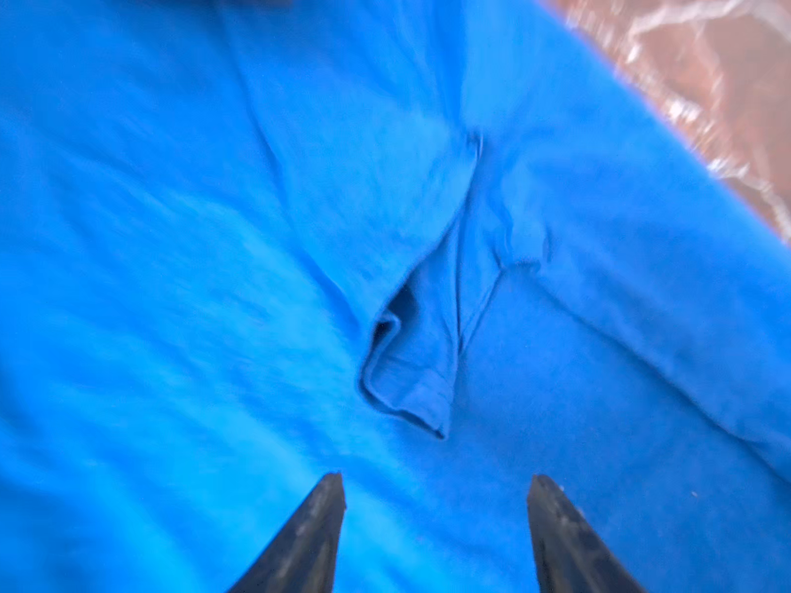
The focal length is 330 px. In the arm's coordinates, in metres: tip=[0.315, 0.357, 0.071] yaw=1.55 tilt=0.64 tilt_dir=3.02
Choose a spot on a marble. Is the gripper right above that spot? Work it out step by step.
Marble: at (781, 85)
Going straight down, the gripper lands at: (419, 441)
Gap right in the image ≈ 0.212 m
Gap up in the image ≈ 0.181 m
Image right, in the arm's axes = (cos(yaw), sin(yaw)) = (cos(1.55), sin(1.55)) = (0.021, 1.000)
Image up, in the arm's axes = (-sin(yaw), cos(yaw)) = (-1.000, 0.021)
Move = gap right × image right + gap up × image up = 0.212 × (0.021, 1.000) + 0.181 × (-1.000, 0.021) = (-0.177, 0.216) m
New position = tip + move = (0.315, 0.357) + (-0.177, 0.216) = (0.138, 0.573) m
Length of the move = √((-0.177)² + 0.216²) = 0.279 m
Lined up (within 0.02 m)? 0.279 ≥ 0.02, so no
